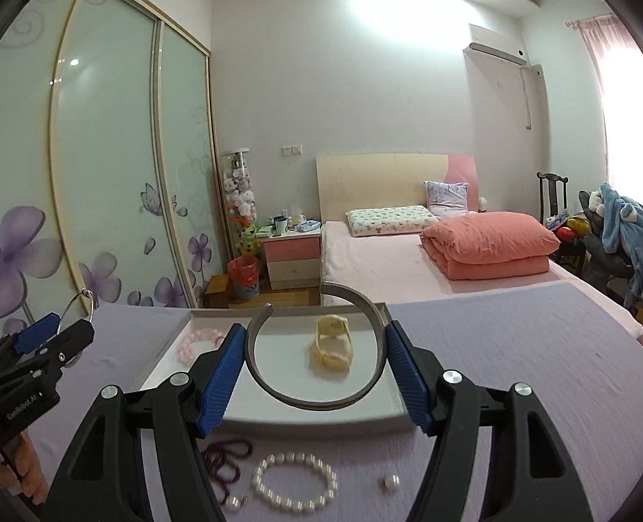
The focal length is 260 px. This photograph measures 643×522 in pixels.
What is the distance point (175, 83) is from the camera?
4.263 ft

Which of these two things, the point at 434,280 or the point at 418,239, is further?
the point at 418,239

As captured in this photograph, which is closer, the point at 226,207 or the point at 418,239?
the point at 418,239

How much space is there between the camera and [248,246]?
2130mm

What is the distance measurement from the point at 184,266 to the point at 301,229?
37.40 inches

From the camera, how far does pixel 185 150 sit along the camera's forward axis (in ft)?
5.145

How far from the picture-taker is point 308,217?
2272 mm

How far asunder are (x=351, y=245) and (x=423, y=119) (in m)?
1.397

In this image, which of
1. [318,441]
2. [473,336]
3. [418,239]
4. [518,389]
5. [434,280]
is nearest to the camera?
[518,389]

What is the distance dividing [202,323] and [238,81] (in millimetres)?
2306

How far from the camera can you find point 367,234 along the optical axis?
180.5 cm

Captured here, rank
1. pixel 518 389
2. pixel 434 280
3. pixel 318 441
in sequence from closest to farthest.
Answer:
1. pixel 518 389
2. pixel 318 441
3. pixel 434 280

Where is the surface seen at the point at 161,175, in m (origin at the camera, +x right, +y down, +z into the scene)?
(-0.959, -0.513, 1.283)

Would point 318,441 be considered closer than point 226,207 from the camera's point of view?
Yes

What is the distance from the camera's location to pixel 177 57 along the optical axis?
1.228 meters

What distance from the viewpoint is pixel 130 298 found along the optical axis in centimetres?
101.5

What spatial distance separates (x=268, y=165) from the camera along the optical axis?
212.0 cm

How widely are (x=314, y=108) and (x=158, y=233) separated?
1592 millimetres

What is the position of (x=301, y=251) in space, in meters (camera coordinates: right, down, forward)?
(-0.151, -0.072, 2.005)

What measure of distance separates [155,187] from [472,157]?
100.72 inches

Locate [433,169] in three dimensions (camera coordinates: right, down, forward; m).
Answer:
(0.987, -0.807, 2.034)

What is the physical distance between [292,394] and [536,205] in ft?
10.520

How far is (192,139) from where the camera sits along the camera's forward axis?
5.411 ft
